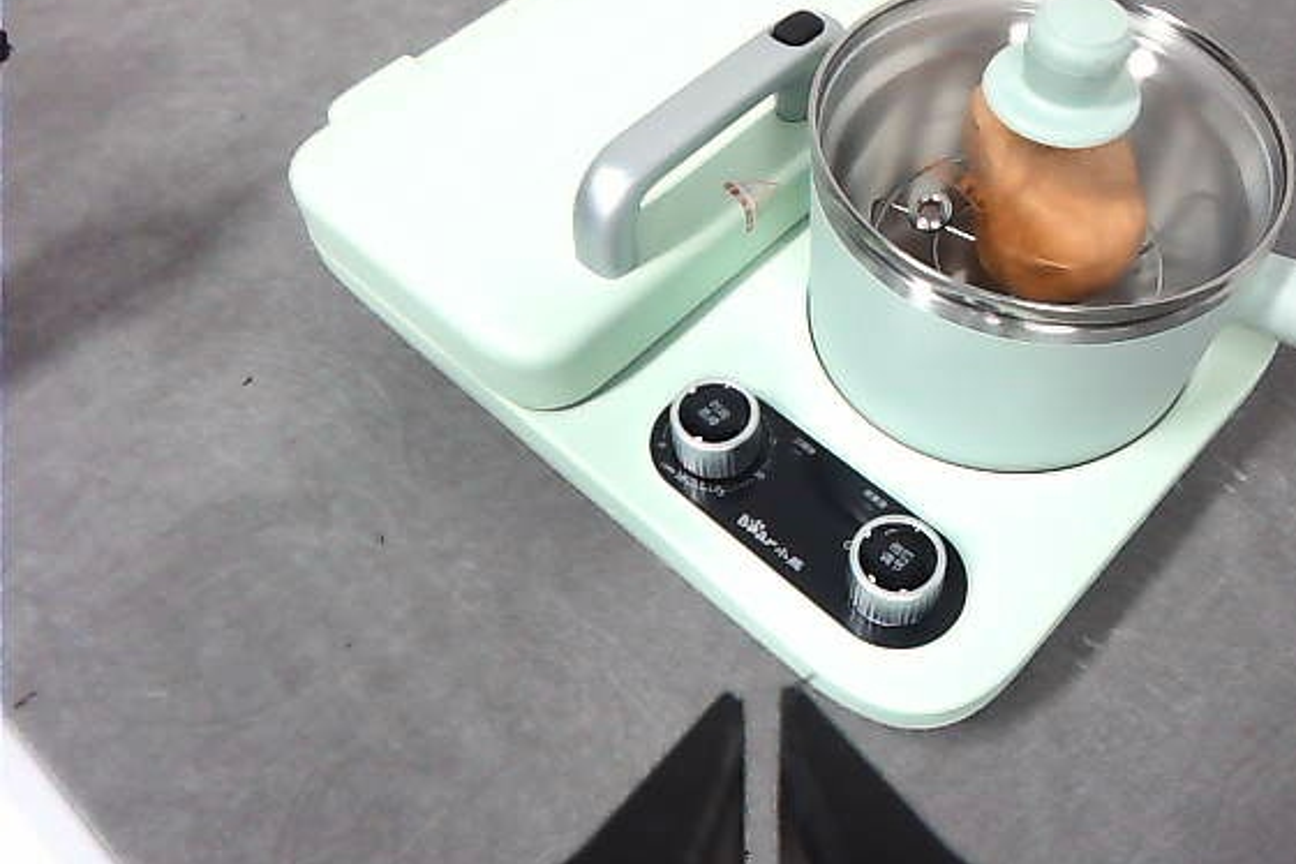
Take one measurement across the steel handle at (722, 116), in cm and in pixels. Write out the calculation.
Real size ≈ 13.5 cm
Endpoints: (575, 247), (831, 19)
Size in the image = √((831 − 575)² + (247 − 19)²) = 343 px
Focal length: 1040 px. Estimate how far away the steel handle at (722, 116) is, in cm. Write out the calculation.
Depth = focal length × real size / size in the image = 1040 × 13.5 / 343 = 40.9 cm
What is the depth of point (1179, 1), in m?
0.606
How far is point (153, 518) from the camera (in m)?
0.445
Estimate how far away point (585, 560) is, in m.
0.433
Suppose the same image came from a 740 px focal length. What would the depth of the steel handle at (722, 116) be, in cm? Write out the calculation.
Depth = focal length × real size / size in the image = 740 × 13.5 / 343 = 29.1 cm
